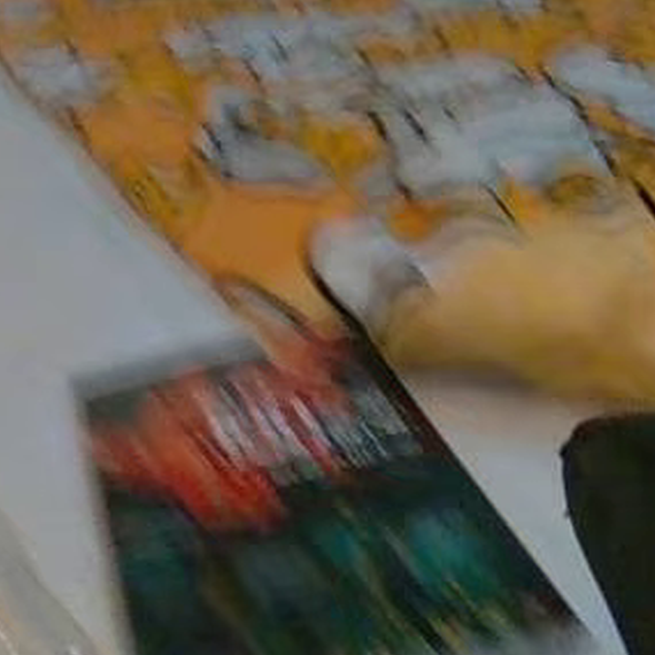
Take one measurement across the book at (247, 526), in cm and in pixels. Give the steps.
True size: about 13.9 cm
Endpoints: (113, 557), (470, 477)
Size in pixels = sqrt((470 - 113)^2 + (557 - 477)^2) = 366 px
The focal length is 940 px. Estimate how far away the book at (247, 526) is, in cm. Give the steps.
Distance from the camera = focal length * true size / size in pixels = 940 * 13.9 / 366 = 35.7 cm
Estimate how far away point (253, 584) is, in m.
0.325
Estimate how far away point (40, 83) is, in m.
0.836
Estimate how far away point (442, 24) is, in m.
0.891
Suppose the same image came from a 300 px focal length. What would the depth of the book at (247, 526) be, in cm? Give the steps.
Distance from the camera = focal length * true size / size in pixels = 300 * 13.9 / 366 = 11.4 cm
